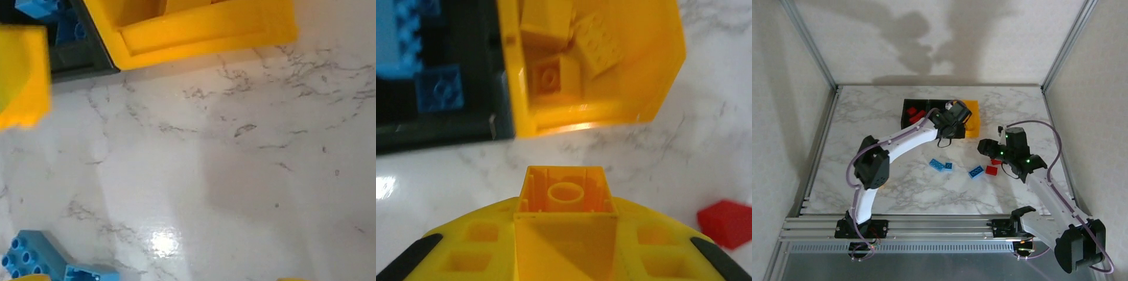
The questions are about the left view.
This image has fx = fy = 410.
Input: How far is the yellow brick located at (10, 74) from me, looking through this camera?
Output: Roughly 15.2 centimeters.
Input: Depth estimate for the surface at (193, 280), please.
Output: Roughly 25.1 centimeters.
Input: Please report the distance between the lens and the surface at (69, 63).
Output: Roughly 29.5 centimeters.
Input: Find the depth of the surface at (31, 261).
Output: Roughly 28.7 centimeters.
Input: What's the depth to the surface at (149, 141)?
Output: Roughly 28.9 centimeters.
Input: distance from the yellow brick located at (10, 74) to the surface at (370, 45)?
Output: Roughly 18.8 centimeters.
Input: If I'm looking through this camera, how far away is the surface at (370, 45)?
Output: Roughly 23.3 centimeters.
